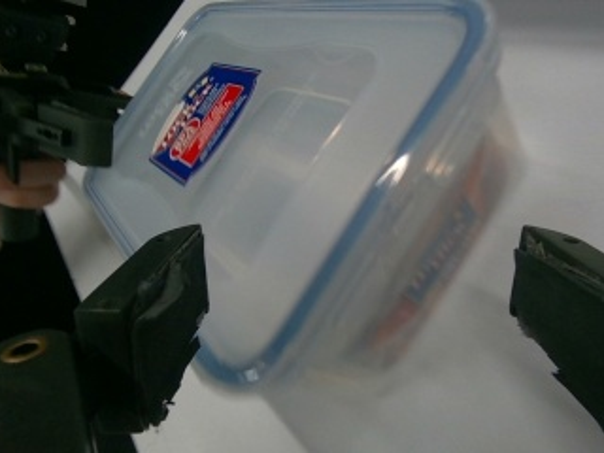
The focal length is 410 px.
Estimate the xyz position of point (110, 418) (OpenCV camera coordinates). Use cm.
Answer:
(-3.0, 3.0, 6.6)

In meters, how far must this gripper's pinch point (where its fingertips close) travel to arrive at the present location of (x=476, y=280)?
0.056

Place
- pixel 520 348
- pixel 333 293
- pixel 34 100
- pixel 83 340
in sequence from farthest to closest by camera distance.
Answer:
pixel 34 100
pixel 520 348
pixel 333 293
pixel 83 340

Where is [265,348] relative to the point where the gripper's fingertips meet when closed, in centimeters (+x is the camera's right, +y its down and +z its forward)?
(-2.4, 2.3, -1.2)

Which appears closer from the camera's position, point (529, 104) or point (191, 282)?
point (191, 282)

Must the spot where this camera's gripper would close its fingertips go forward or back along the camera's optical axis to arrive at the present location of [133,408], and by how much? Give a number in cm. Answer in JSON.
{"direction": "back", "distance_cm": 4.6}

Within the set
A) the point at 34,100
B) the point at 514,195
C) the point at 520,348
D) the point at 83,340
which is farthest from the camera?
the point at 34,100

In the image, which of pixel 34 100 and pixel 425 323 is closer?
pixel 425 323

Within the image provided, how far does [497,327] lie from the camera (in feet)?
0.429

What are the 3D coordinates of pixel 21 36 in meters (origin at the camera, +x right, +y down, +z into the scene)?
(-0.152, -0.104, 0.230)

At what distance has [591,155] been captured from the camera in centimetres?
13.3

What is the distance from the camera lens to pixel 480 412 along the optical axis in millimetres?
124

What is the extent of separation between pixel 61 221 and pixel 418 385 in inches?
15.00

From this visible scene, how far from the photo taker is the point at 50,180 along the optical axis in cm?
26.1

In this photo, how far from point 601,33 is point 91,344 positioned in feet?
0.621

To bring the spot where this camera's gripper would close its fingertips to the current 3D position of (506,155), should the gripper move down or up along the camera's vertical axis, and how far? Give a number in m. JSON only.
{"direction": "up", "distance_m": 0.033}

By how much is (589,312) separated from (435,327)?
78 mm

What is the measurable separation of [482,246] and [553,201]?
0.028 metres

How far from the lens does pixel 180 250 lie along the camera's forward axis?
8.2 cm

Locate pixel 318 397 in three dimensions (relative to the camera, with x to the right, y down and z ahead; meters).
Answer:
(0.006, 0.068, 0.162)

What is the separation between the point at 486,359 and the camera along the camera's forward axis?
129 millimetres

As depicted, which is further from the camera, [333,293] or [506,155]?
[506,155]

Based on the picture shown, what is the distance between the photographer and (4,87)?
8.98 inches

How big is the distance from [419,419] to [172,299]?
10.1 centimetres

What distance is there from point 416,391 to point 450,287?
3.8 centimetres

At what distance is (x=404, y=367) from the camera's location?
145mm

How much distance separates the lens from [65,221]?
1.299 ft
